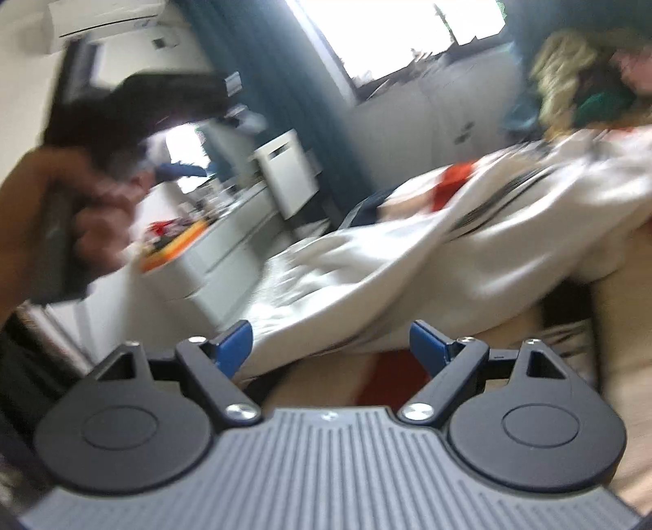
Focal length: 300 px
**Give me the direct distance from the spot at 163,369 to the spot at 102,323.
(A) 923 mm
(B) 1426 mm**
(B)

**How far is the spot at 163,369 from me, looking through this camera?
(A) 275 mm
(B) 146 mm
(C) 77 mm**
(C)

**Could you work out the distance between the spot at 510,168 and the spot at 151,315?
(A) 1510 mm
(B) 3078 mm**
(A)

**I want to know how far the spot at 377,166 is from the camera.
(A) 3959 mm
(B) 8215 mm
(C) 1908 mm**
(C)

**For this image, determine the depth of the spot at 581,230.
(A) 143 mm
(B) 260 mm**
(B)

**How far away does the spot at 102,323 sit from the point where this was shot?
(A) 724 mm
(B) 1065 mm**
(B)

